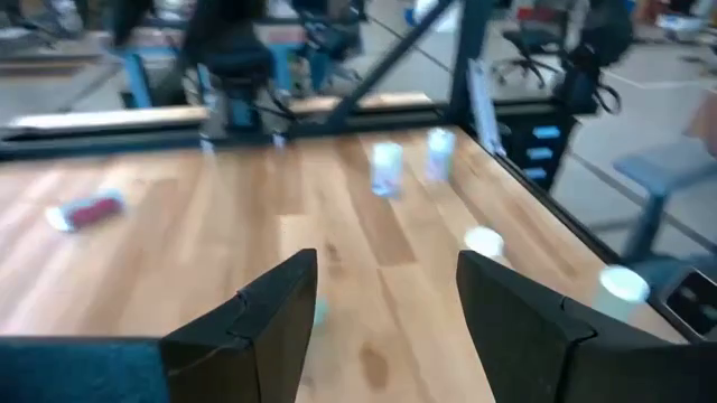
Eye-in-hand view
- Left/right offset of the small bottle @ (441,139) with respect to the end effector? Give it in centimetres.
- 9.0 cm to the right
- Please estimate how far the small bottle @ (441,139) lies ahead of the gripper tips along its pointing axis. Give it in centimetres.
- 36.1 cm
